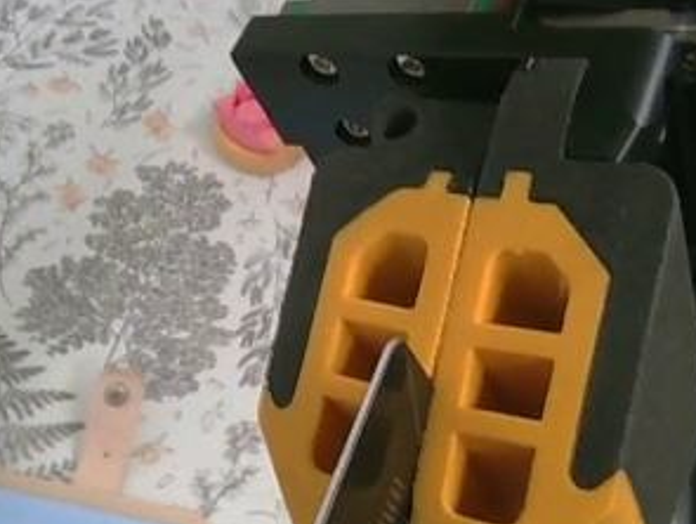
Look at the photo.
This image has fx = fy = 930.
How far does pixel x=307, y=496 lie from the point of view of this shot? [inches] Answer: 4.9 inches
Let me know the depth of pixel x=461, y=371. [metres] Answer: 0.119 metres
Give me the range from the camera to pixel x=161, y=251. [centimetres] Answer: 49.1 centimetres
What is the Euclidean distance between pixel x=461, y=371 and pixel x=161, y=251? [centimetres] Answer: 38.9 centimetres
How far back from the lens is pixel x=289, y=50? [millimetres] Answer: 149 millimetres
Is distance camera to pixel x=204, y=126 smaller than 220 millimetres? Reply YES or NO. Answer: NO
